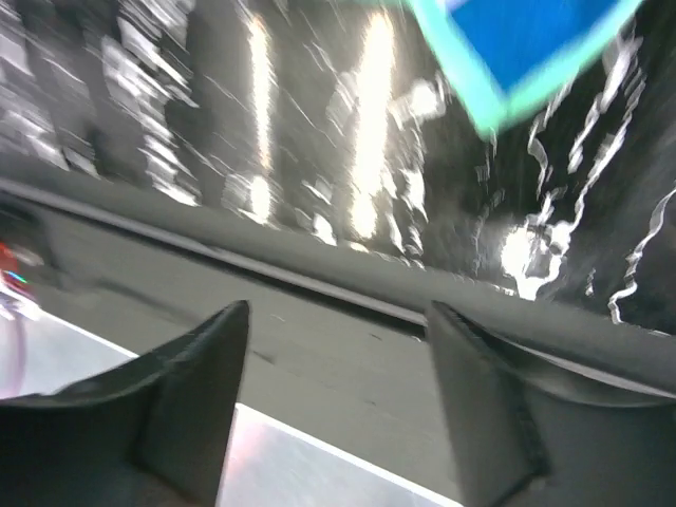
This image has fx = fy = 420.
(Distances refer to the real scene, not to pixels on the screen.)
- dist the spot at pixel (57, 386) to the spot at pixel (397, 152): 50 cm
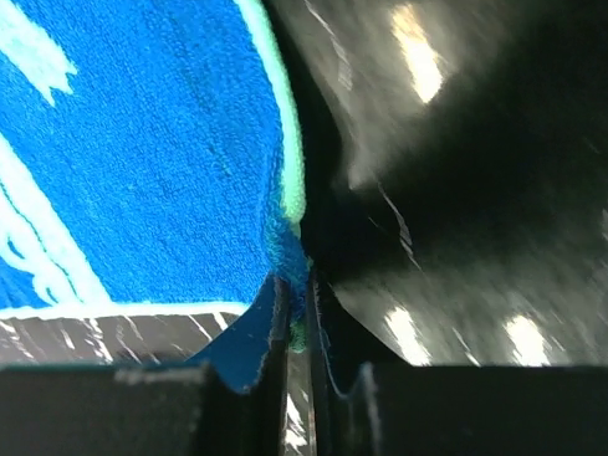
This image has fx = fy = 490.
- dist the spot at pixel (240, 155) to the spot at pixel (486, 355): 9 cm
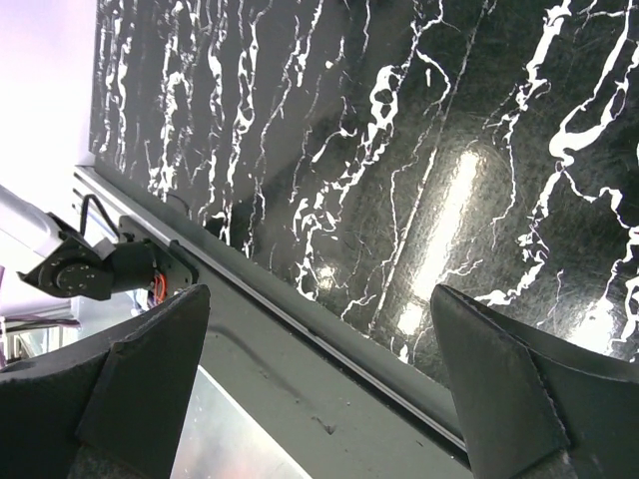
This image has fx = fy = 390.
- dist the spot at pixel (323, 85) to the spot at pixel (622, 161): 22 cm
